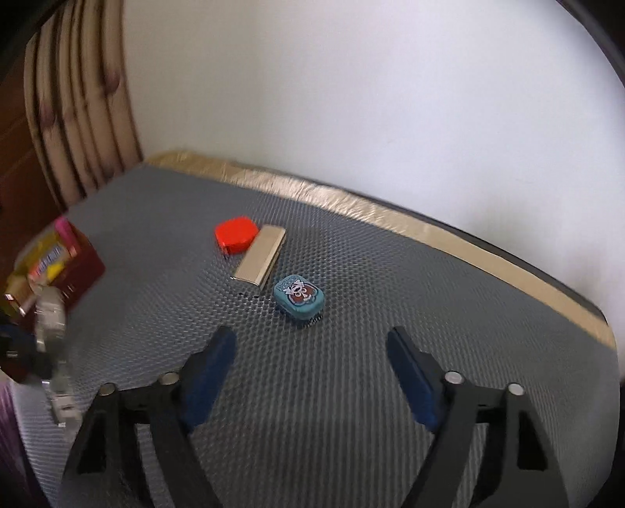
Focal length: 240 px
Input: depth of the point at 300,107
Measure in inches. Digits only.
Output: 12.0
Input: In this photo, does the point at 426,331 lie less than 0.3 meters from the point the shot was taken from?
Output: Yep.
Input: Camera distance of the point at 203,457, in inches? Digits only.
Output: 4.4
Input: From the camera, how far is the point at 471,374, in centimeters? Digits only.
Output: 15.0
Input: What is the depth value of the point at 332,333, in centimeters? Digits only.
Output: 18.6
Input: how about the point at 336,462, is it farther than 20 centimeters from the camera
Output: Nope.
